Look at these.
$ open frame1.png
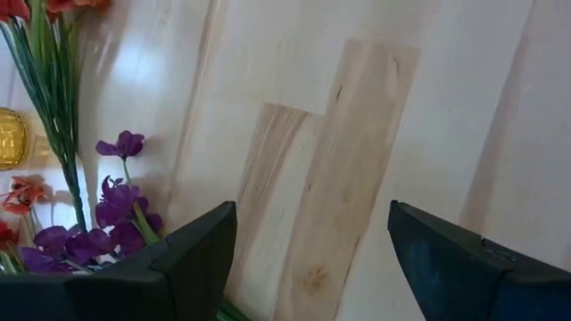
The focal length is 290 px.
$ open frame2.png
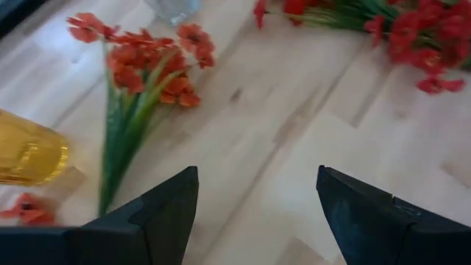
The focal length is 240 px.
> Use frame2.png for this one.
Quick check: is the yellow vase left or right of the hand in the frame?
left
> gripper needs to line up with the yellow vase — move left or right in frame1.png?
left
